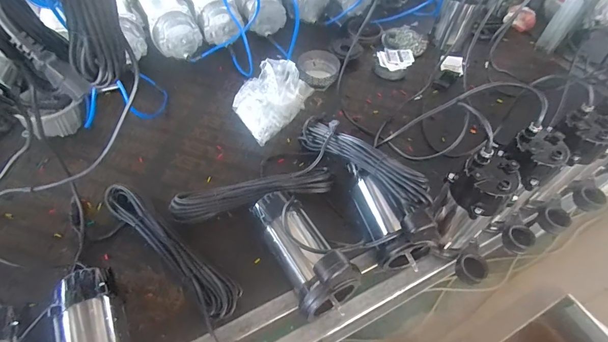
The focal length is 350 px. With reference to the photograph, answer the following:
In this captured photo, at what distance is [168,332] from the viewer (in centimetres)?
60.5

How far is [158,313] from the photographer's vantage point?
24.66 inches

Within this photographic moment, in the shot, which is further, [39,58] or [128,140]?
[128,140]

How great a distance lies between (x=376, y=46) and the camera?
109.8 centimetres

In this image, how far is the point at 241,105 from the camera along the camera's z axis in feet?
2.915

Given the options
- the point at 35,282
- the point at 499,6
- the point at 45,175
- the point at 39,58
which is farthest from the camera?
the point at 499,6

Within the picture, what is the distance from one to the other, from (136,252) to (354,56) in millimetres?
797

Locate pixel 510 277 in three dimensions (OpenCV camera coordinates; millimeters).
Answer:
(884, 457, 1482)

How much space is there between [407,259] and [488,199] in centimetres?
19.4

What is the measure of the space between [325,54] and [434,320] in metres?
1.094

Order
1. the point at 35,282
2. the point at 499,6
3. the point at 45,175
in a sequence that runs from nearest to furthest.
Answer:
the point at 35,282, the point at 45,175, the point at 499,6

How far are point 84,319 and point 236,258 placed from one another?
0.931 ft

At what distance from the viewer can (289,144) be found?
0.879m

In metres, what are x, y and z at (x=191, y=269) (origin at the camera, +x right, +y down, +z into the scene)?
(-0.210, 0.183, 0.643)

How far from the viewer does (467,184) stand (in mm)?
583

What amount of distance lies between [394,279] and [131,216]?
54.1 cm

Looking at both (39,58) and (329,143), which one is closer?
(39,58)

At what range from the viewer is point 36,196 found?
0.735m

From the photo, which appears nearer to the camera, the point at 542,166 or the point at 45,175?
the point at 542,166

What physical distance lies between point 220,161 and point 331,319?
17.08 inches

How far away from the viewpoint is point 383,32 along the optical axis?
1140 mm

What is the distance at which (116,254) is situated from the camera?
0.691m

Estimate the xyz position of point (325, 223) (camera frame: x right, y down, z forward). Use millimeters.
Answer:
(48, 116, 771)
